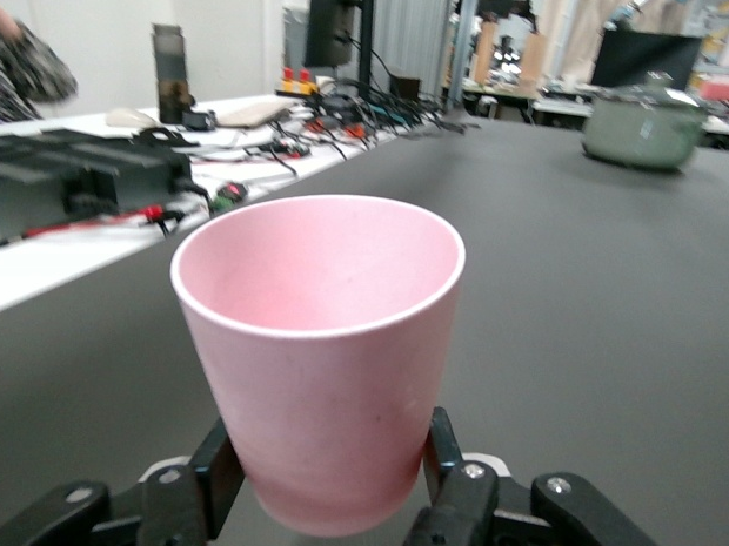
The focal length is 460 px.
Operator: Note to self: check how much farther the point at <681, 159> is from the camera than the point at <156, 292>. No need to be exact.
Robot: 62 cm.
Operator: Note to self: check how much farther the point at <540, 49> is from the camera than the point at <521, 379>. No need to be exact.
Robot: 244 cm.
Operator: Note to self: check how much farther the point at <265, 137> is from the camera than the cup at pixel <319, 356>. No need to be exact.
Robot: 93 cm.
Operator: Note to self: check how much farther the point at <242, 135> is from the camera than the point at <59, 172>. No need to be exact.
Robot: 54 cm.
